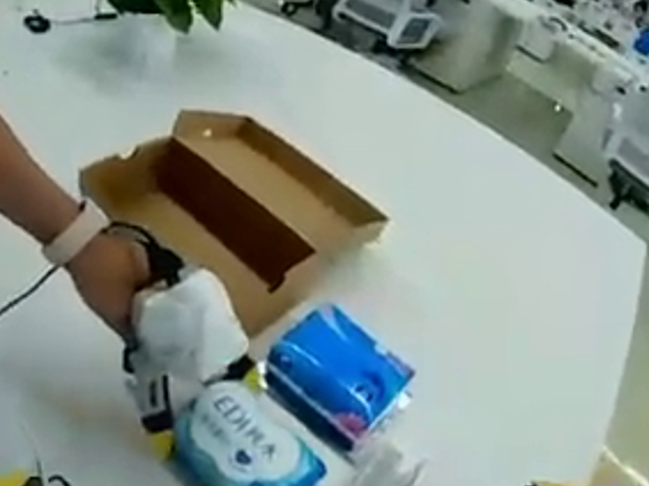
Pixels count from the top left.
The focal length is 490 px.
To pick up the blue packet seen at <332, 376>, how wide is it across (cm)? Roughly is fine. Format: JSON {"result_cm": 14}
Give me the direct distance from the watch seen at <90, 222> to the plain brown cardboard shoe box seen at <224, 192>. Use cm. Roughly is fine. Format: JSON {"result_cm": 29}
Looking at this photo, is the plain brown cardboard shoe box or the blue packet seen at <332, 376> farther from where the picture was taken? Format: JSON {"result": "plain brown cardboard shoe box"}
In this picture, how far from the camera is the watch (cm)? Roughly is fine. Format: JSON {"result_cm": 38}
